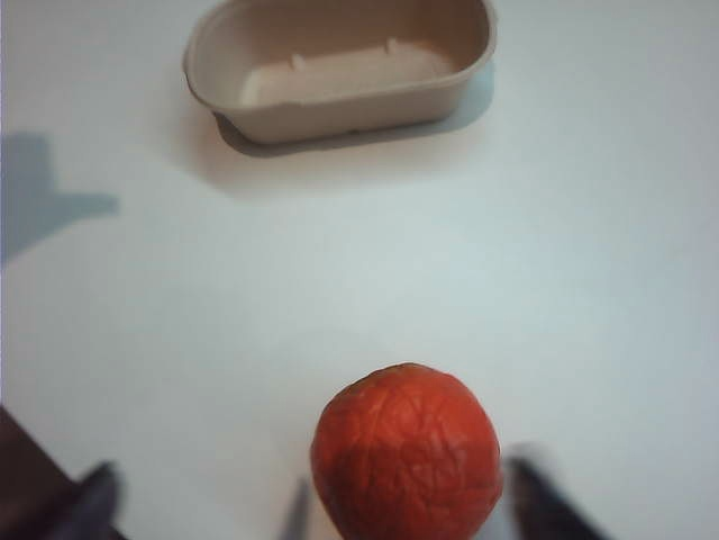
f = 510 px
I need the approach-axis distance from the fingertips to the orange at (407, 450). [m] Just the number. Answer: 0.054
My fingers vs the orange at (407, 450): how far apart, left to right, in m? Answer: 0.022 to the right
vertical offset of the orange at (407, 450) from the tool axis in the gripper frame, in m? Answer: 0.062 down
